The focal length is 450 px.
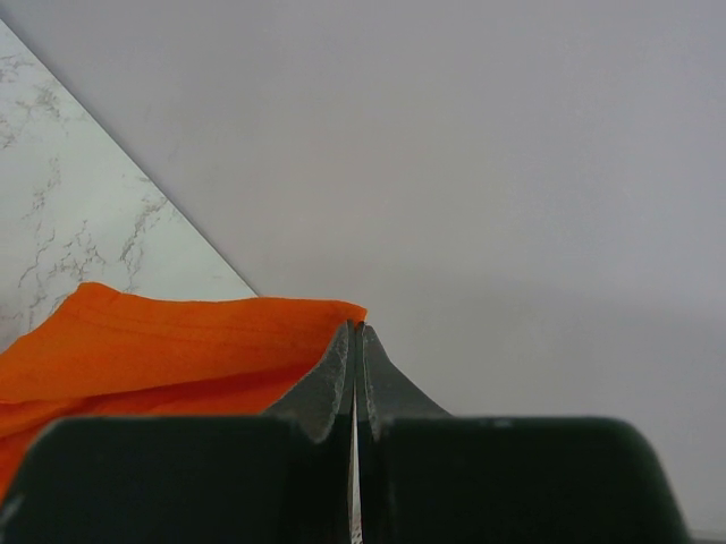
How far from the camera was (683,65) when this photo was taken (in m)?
0.268

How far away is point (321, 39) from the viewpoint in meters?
0.356

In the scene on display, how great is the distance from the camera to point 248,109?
16.97 inches

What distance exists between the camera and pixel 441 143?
362 mm

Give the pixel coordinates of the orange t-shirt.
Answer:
[148, 341]

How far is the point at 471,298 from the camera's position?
0.443 m

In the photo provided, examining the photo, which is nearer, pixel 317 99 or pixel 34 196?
pixel 317 99

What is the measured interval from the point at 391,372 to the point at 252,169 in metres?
0.418

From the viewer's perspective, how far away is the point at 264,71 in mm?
398

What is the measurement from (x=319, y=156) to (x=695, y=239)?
316 millimetres

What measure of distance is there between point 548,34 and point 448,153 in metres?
0.109

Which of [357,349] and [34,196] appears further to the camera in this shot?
[34,196]

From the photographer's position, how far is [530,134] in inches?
12.88

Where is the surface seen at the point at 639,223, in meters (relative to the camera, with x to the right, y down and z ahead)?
(0.209, -0.037, 0.331)

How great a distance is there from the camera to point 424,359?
1.746 feet

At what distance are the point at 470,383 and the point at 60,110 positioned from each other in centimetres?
57.6

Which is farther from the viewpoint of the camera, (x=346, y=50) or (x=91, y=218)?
(x=91, y=218)

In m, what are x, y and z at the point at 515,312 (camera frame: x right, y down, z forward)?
(0.149, 0.038, 0.428)
